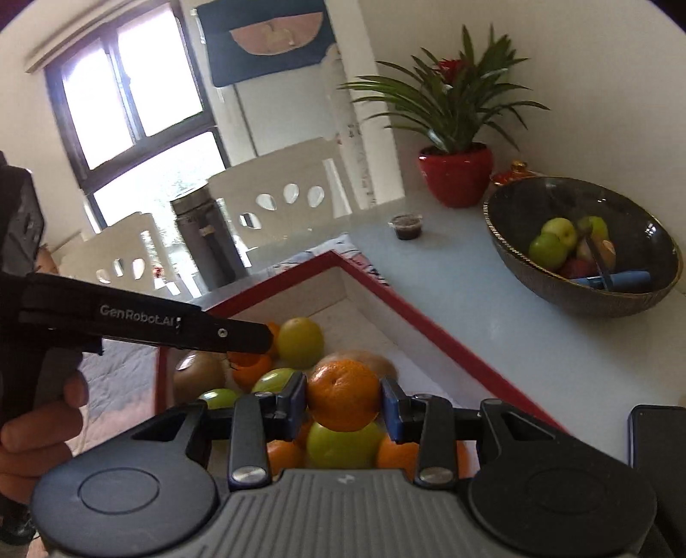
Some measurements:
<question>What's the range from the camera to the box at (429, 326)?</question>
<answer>It's 0.224m away.</answer>
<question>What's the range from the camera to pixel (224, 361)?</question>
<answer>It's 0.334m away.</answer>
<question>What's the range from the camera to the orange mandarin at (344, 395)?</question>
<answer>It's 0.112m away.</answer>
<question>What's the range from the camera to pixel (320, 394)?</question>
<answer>It's 0.115m away.</answer>
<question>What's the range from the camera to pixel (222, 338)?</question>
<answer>It's 0.142m away.</answer>
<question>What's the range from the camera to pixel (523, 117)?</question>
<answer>It's 0.457m away.</answer>
